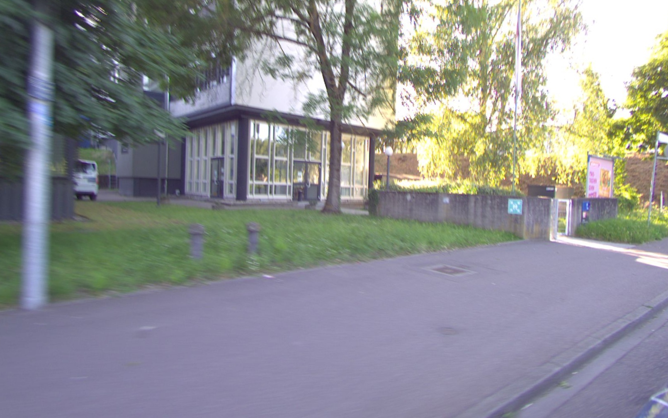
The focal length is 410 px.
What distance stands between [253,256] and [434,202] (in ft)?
29.7

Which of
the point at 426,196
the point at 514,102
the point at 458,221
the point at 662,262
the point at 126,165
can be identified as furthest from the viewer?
the point at 126,165

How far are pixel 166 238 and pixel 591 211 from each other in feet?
48.5

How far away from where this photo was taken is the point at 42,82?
494cm

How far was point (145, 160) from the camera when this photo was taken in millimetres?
26361

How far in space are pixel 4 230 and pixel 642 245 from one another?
52.2 ft

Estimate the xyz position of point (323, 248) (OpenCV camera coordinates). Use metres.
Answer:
(-0.20, 0.69, 7.62)

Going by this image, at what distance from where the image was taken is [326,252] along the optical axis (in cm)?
742

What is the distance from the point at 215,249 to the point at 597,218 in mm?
14645

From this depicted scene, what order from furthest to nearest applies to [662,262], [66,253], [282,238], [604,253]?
[604,253] → [662,262] → [282,238] → [66,253]

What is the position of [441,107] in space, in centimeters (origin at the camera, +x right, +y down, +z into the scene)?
(638, -577, 2422)

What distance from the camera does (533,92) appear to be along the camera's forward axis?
20.3 metres

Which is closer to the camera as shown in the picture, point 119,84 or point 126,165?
point 119,84

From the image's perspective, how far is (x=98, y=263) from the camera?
5.66 meters

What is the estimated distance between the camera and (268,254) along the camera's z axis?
6.75 meters

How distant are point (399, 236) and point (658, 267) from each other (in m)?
5.00

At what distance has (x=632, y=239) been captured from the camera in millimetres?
13280

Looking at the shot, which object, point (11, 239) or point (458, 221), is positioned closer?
point (11, 239)

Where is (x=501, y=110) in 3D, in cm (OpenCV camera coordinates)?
(927, -526, 2260)

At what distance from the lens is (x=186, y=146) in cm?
2732

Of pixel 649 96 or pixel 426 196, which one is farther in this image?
pixel 649 96

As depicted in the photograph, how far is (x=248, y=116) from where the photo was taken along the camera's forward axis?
859 inches

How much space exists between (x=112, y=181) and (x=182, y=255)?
110 feet
